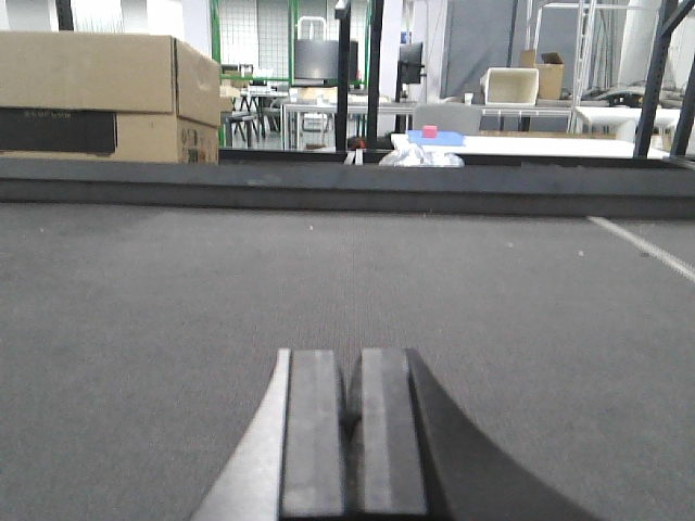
estimated depth of the surface at (595, 401) (millimeters):
408
camera depth of the surface at (26, 482) (millimeters):
307
the surface at (556, 265) depth from viewpoint (millimeters):
696
